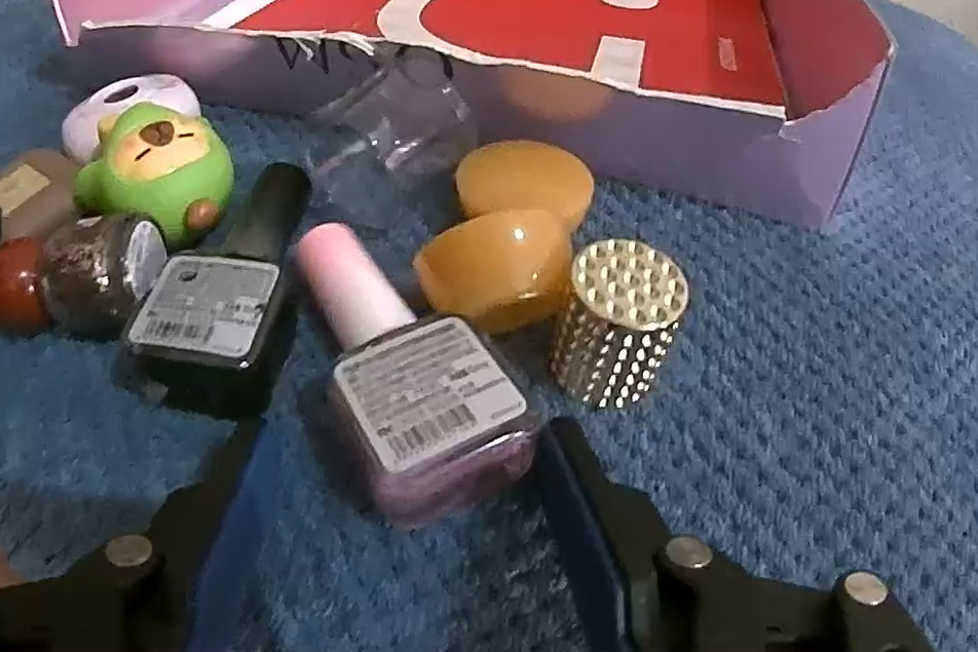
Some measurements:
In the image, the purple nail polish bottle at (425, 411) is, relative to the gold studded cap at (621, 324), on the left.
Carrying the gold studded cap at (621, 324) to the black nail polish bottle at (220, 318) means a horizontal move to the left in the frame.
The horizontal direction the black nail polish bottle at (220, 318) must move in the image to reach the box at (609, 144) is right.
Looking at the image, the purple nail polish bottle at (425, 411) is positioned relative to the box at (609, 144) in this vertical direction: down.
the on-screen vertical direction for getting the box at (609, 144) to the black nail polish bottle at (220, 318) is down
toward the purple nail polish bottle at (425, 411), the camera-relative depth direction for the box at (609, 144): closer
